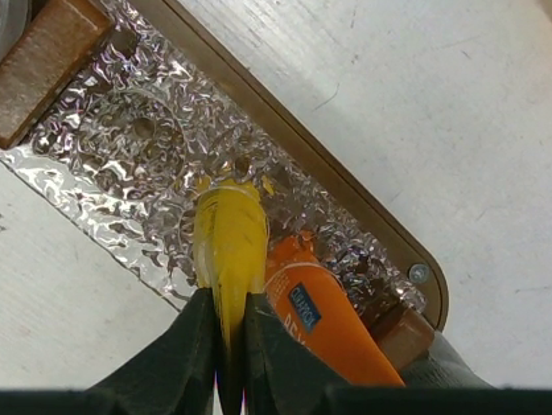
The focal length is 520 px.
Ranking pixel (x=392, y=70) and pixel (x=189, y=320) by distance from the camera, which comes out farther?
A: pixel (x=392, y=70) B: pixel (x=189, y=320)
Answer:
A: pixel (x=392, y=70)
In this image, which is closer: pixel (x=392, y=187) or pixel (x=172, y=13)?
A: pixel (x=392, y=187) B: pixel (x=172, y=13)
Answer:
B: pixel (x=172, y=13)
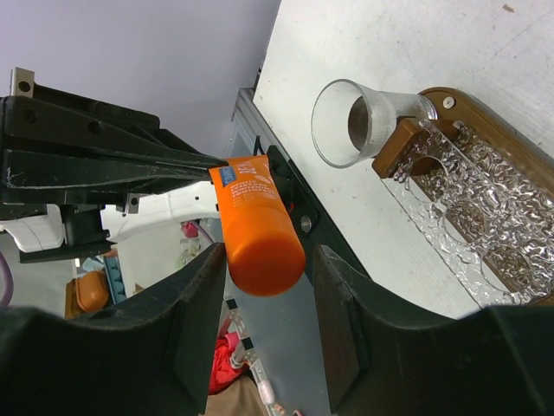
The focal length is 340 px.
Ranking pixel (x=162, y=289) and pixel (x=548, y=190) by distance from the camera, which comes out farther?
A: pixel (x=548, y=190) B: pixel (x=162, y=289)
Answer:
A: pixel (x=548, y=190)
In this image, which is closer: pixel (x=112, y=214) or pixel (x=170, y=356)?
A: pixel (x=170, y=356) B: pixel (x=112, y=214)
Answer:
A: pixel (x=170, y=356)
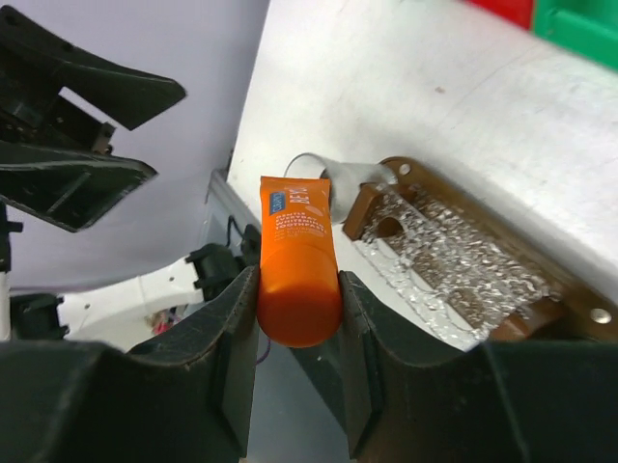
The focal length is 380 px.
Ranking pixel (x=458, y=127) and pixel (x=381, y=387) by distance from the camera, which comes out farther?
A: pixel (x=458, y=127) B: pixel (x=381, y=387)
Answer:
A: pixel (x=458, y=127)
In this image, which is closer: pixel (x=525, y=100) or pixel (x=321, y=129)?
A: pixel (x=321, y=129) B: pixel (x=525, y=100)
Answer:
B: pixel (x=525, y=100)
